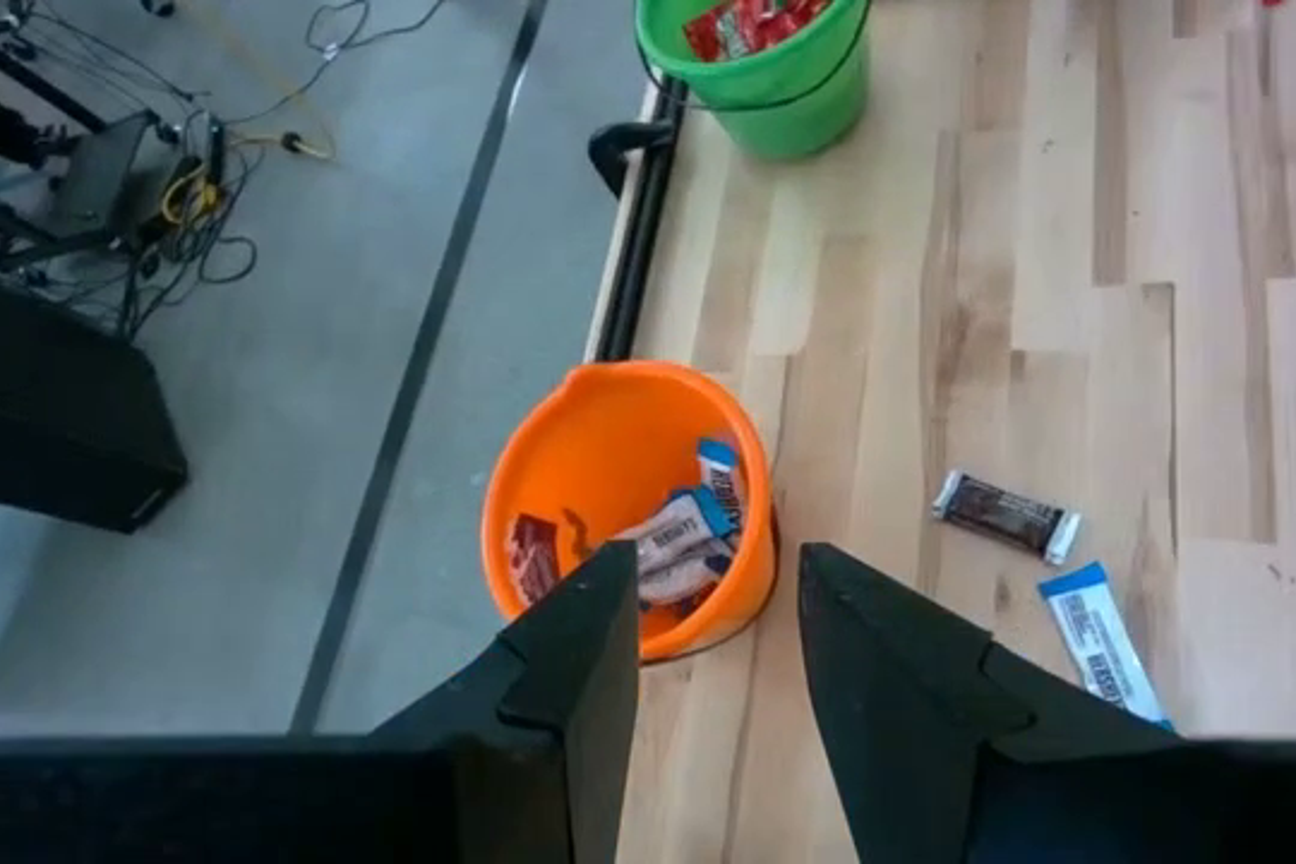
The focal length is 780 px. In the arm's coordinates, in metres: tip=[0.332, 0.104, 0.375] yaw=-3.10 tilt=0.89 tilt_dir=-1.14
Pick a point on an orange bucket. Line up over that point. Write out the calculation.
Orange bucket: at (598, 457)
Going straight down, the gripper lands at: (968, 754)
Gap right in the picture ≈ -0.187 m
Gap up in the picture ≈ 0.177 m
Picture right, in the arm's axes = (cos(yaw), sin(yaw)) = (cos(-3.10), sin(-3.10)) = (-0.999, -0.042)
Picture up, in the arm's axes = (-sin(yaw), cos(yaw)) = (0.042, -0.999)
Move = gap right * picture right + gap up * picture up = -0.187 * (-0.999, -0.042) + 0.177 * (0.042, -0.999) = (0.194, -0.169) m
New position = tip + move = (0.332, 0.104) + (0.194, -0.169) = (0.526, -0.065) m
Length of the move = sqrt(0.194^2 + (-0.169)^2) = 0.257 m
Already lined up (within 0.02 m)? 0.257 >= 0.02, so no
